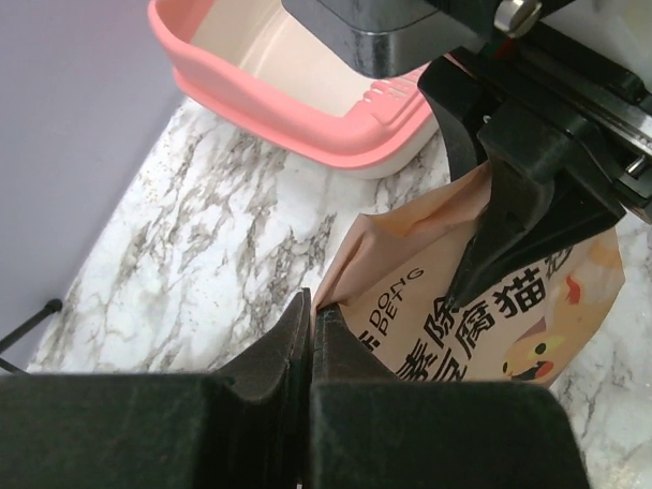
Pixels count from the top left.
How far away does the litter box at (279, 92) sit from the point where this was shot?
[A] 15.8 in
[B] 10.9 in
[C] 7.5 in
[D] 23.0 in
[A]

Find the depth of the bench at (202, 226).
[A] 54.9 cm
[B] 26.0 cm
[A]

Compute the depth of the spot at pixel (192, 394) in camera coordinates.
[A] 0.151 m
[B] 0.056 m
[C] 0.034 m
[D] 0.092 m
[C]

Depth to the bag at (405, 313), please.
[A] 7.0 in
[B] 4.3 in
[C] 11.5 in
[A]

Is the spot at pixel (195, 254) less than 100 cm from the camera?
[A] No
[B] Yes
[B]

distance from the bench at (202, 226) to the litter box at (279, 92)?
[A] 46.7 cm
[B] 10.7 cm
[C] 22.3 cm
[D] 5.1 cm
[C]

